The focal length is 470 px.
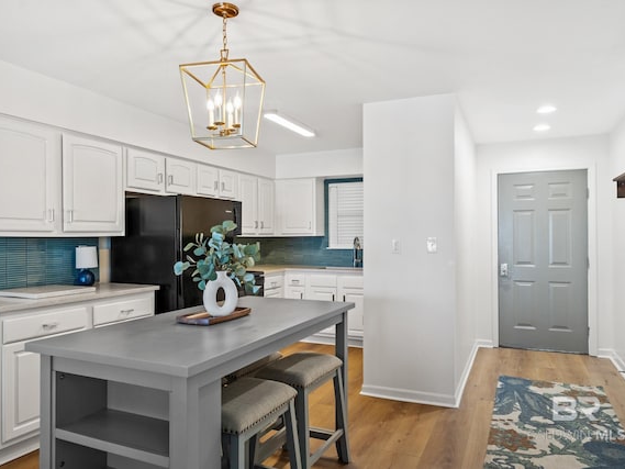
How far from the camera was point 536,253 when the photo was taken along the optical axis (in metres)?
5.21

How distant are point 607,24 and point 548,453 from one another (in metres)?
2.40

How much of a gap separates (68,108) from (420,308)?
296 centimetres

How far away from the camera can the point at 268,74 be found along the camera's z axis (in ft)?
10.4

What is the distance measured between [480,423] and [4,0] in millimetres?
3662

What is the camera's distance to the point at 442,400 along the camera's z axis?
3.52 meters

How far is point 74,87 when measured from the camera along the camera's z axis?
3361 millimetres

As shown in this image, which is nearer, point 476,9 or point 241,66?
point 476,9

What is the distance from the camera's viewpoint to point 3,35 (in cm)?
257

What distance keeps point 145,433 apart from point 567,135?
4982 mm

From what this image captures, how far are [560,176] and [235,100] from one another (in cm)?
430

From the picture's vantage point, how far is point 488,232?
5355 millimetres

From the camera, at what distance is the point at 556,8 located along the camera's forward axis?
227 cm

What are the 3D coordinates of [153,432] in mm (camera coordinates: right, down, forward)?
(-606, 752, 1779)

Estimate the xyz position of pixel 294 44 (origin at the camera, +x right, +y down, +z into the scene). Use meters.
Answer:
(-0.10, -1.08, 2.67)

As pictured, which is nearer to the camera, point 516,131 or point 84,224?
point 84,224

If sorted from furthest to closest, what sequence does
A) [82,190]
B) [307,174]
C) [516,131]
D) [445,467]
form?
[307,174] > [516,131] > [82,190] > [445,467]

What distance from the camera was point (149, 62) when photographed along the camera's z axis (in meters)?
2.94

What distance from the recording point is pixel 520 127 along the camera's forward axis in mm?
4624

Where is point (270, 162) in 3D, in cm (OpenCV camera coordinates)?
(-54, -93, 603)

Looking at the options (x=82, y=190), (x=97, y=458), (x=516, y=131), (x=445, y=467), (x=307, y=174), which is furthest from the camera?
(x=307, y=174)

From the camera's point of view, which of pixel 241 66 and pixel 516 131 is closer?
pixel 241 66

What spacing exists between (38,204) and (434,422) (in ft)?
10.0
